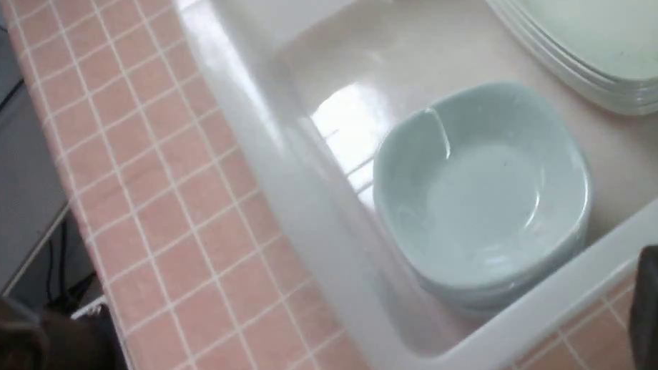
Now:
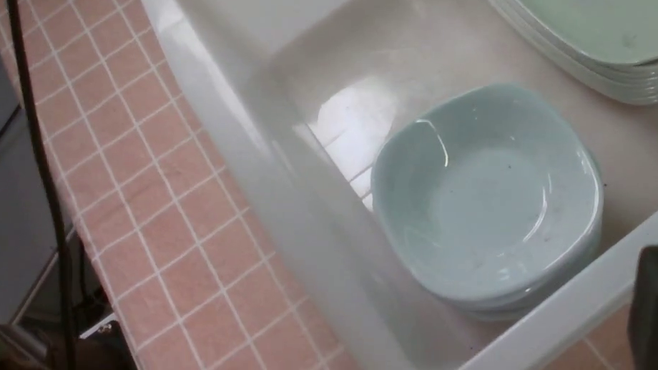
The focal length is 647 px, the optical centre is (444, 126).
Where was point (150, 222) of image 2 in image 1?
[147, 206]
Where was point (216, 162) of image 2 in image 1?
[218, 149]
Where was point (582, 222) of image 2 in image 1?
[570, 220]
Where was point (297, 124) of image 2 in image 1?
[300, 116]
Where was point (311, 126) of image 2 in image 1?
[313, 119]
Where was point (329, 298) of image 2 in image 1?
[330, 276]
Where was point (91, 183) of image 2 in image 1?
[90, 163]
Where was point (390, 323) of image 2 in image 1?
[387, 302]
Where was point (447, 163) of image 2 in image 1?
[448, 155]
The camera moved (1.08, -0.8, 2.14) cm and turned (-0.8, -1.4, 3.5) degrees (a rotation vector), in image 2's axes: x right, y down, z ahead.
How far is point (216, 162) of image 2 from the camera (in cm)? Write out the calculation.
In image 1: (218, 149)
Lens distortion: small
Without the rotation = (218, 149) rotated by (0.8, 1.4, -3.5) degrees = (237, 153)
Shift in x = 237 - 216 = 21 px
Pixels from centre = 237 - 444 = -207 px
Depth = (focal length · move right - pixels from centre · move ahead) / shift = (647 · 1.08 - (-207) · 2.14) / 21 = (698.76 - (-442.98)) / 21 = 1141.74 / 21 = 54.4 cm
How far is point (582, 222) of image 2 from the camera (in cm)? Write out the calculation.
In image 1: (570, 220)
Lens distortion: small
Without the rotation = (570, 220) rotated by (0.8, 1.4, -3.5) degrees = (591, 203)
Shift in y = 203 - 222 = -19 px
Pixels from centre = 203 - 126 = 77 px
Depth = (focal length · move down - pixels from centre · move ahead) / shift = (647 · (-0.8) - 77 · 2.14) / (-19) = (-517.6 - 164.78) / (-19) = -682.38 / (-19) = 35.9 cm
